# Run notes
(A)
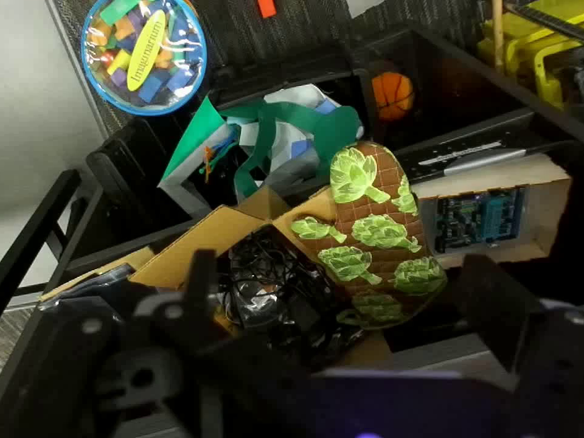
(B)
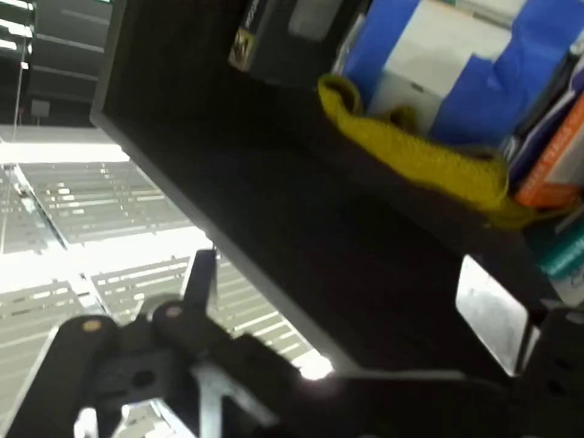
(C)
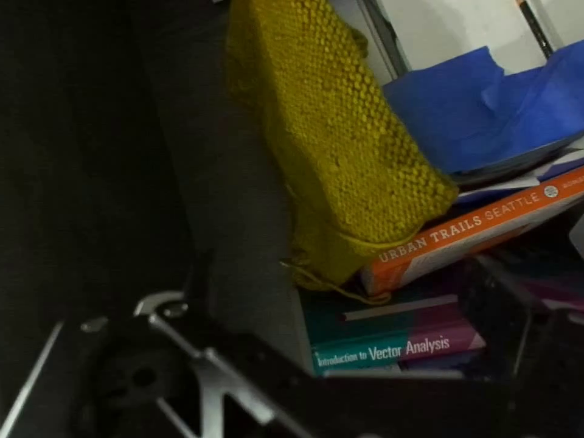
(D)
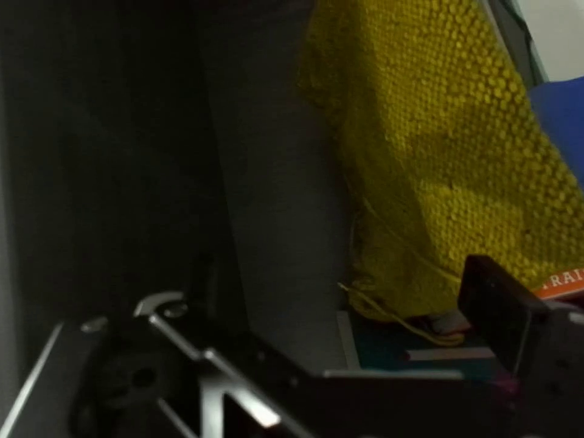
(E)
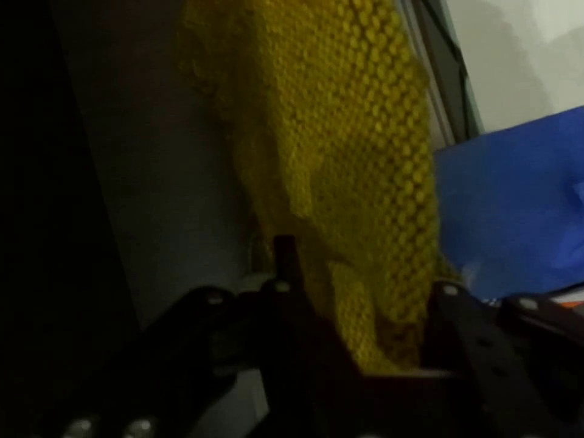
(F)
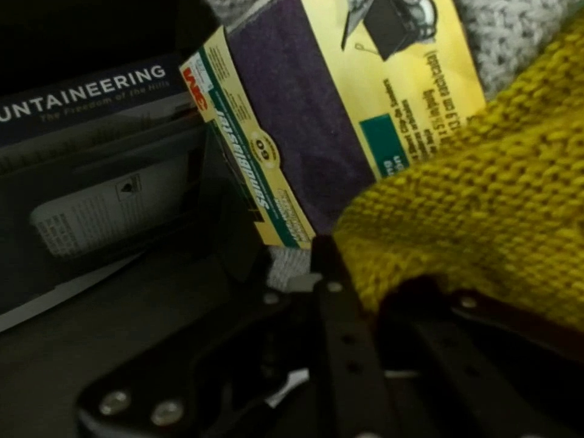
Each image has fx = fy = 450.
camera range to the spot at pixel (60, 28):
24.9 centimetres
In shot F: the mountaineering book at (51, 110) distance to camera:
26.1 centimetres
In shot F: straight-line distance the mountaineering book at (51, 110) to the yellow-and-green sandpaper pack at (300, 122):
16.2 centimetres
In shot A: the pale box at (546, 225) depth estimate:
66.3 centimetres
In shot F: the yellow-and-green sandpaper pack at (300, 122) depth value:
20.5 centimetres
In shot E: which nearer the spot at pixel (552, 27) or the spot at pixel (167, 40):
the spot at pixel (552, 27)
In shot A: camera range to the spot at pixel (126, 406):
10.6 centimetres
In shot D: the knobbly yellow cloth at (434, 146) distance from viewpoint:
20.8 centimetres
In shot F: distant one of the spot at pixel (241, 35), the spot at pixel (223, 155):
the spot at pixel (223, 155)
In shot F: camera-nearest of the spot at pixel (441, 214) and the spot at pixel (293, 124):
the spot at pixel (441, 214)
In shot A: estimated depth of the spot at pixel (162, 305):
11.2 centimetres
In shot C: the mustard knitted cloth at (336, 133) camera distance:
23.6 centimetres
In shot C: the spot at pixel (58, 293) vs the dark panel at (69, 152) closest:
the spot at pixel (58, 293)
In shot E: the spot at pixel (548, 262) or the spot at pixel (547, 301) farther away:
the spot at pixel (548, 262)
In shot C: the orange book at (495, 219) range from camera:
28.8 centimetres
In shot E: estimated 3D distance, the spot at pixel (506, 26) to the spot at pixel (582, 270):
10.0 centimetres
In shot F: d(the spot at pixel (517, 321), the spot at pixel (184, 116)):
23.6 centimetres
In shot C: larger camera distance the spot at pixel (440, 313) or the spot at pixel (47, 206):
the spot at pixel (440, 313)
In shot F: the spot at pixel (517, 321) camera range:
11.6 centimetres
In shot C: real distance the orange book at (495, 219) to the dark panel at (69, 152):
27.0 centimetres
